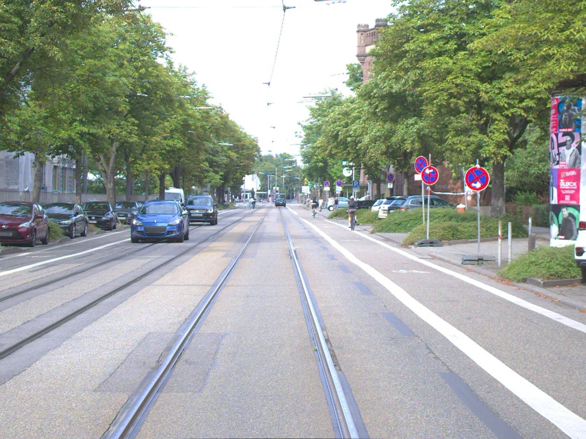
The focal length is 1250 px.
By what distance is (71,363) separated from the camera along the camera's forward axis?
11337 millimetres

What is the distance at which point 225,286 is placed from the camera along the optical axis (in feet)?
69.9

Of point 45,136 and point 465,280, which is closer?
point 465,280

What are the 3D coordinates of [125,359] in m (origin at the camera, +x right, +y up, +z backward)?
(-1.56, -1.29, -11.65)

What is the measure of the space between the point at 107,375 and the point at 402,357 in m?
2.95

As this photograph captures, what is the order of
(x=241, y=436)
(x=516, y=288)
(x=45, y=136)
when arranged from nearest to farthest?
(x=241, y=436) < (x=516, y=288) < (x=45, y=136)

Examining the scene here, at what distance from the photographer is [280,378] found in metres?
10.4

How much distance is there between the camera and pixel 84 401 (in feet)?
30.2

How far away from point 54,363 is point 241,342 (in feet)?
8.03

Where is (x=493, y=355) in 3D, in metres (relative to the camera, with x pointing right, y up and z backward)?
(1.98, -1.34, -12.42)

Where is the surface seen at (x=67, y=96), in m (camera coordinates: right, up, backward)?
(-8.97, 4.85, -49.71)

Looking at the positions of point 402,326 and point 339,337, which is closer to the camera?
point 339,337

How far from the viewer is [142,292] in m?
19.9

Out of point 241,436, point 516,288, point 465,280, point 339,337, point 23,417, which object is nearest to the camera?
point 241,436

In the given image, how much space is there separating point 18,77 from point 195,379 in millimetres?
28268

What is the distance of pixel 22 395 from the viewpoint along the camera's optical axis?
31.1 ft

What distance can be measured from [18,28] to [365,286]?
1688 cm

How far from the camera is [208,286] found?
21095mm

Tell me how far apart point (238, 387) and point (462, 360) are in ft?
9.49

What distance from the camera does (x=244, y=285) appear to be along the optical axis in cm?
2188

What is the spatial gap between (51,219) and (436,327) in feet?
96.2

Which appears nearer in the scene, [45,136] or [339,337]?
[339,337]

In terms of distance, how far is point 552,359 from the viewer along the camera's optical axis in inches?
485
